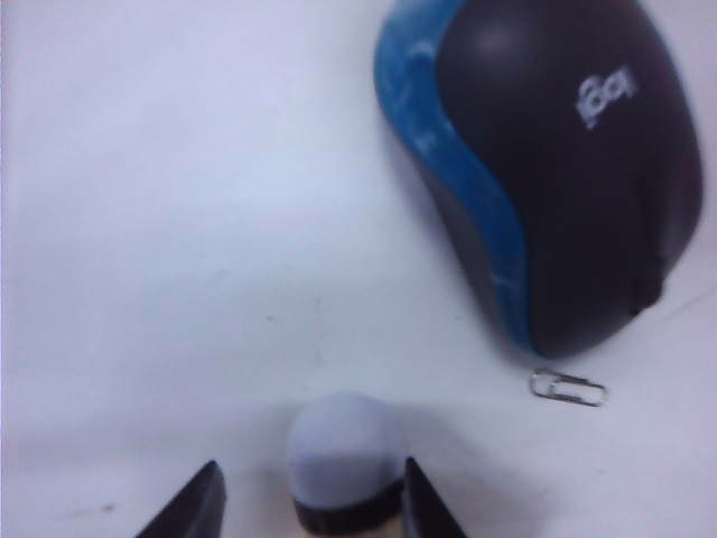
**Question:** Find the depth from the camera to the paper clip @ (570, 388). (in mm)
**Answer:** 154

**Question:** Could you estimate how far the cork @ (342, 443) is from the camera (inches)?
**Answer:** 5.2

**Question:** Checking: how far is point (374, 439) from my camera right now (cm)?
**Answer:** 13.4

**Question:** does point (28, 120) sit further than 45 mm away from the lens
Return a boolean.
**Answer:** True

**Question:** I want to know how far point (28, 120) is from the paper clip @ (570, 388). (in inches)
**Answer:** 6.0

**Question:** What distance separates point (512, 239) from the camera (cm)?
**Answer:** 10.1

